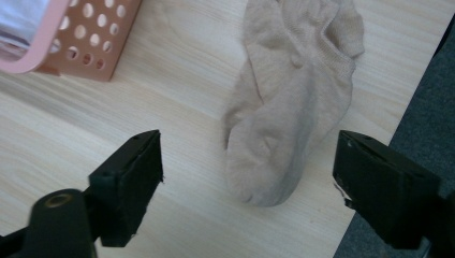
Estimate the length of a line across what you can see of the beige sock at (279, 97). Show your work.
Real span ≈ 9.3 cm
Endpoints: (234, 88), (345, 111)
Apparent span = √((345 − 234)² + (111 − 88)²) = 113 px
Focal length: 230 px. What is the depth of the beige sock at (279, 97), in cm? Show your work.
Distance from the camera = focal length × real span / apparent span = 230 × 9.3 / 113 = 18.9 cm
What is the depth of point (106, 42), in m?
0.18
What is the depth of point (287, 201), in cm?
19.7
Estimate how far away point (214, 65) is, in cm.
20.0
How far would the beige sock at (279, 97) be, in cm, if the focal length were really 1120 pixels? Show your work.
Distance from the camera = focal length × real span / apparent span = 1120 × 9.3 / 113 = 92.2 cm
